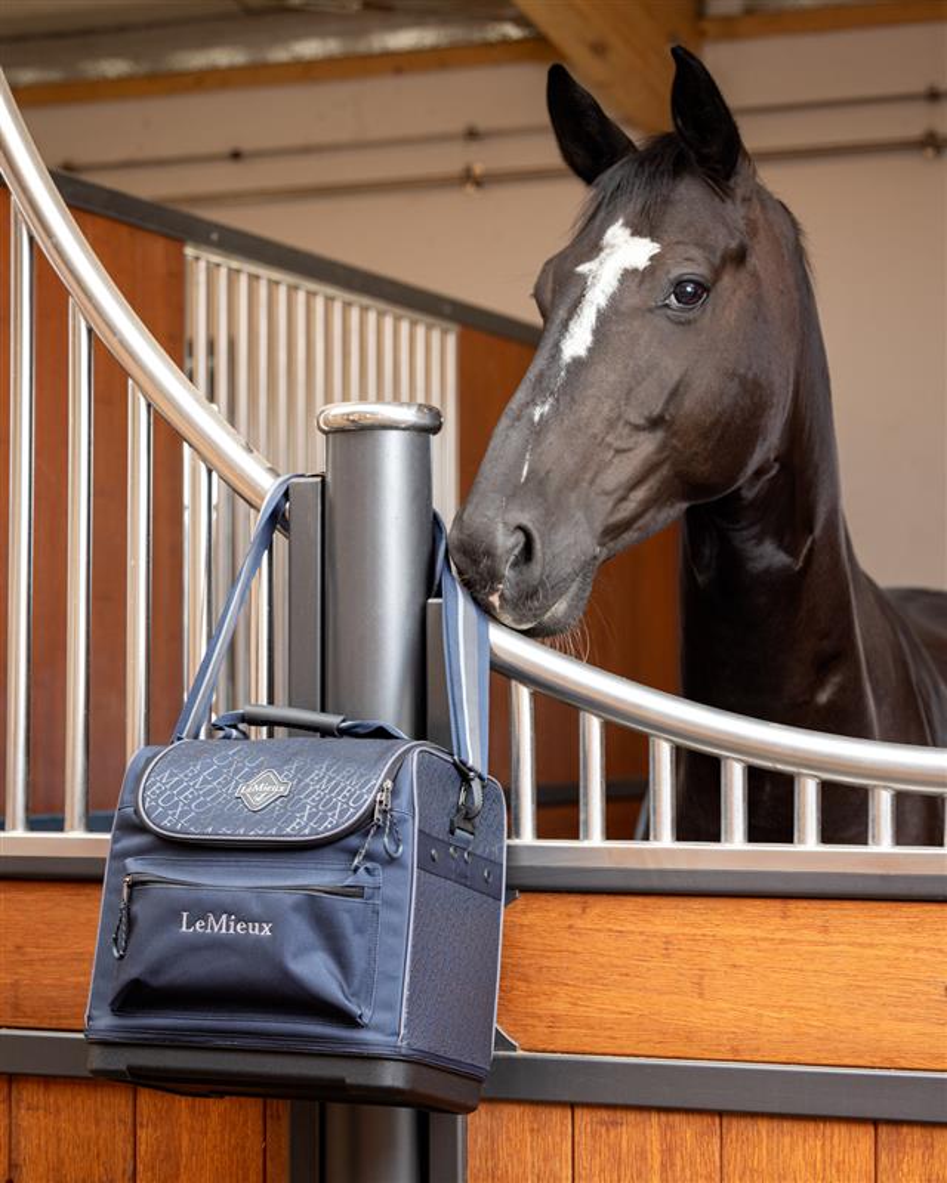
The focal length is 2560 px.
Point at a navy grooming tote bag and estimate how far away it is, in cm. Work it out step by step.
Location: (308, 896)
Edge pixels: (228, 1092), (441, 528)
Apparent size = √((441 - 228)² + (1092 - 528)²) = 603 px
Physical size ≈ 55.2 cm
Depth = focal length × physical size / apparent size = 2560 × 55.2 / 603 = 234.3 cm
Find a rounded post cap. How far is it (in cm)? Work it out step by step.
Location: (379, 417)
Edge pixels: (317, 417), (441, 417)
Apparent size = 441 - 317 = 124 px
Physical size ≈ 12.5 cm
Depth = focal length × physical size / apparent size = 2560 × 12.5 / 124 = 258.1 cm
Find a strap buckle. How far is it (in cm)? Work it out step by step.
Location: (468, 799)
Edge pixels: (462, 834), (471, 765)
Apparent size = √((471 - 462)² + (834 - 765)²) = 70 px
Physical size ≈ 6.6 cm
Depth = focal length × physical size / apparent size = 2560 × 6.6 / 70 = 241.4 cm
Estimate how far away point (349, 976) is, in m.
2.297
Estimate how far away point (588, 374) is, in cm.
289.0
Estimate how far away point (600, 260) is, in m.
2.965
